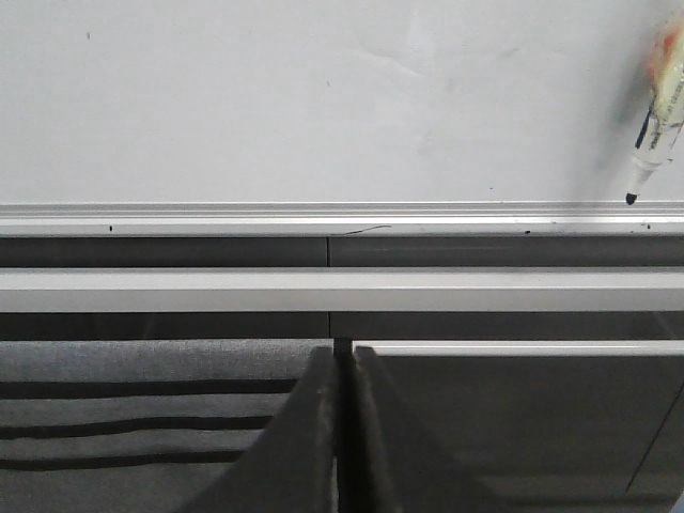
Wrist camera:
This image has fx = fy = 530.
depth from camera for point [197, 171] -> 26.8 centimetres
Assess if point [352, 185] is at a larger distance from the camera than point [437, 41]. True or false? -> True
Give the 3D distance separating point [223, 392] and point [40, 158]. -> 18.4 centimetres
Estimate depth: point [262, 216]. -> 28.2 centimetres
